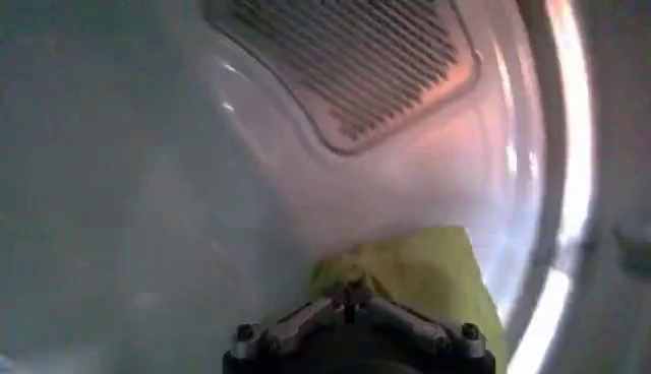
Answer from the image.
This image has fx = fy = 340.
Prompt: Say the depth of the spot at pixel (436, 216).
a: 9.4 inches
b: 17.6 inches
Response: a

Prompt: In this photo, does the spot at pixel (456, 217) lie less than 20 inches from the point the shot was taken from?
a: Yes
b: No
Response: a

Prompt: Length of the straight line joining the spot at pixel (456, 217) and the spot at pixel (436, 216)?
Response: 0.6 inches

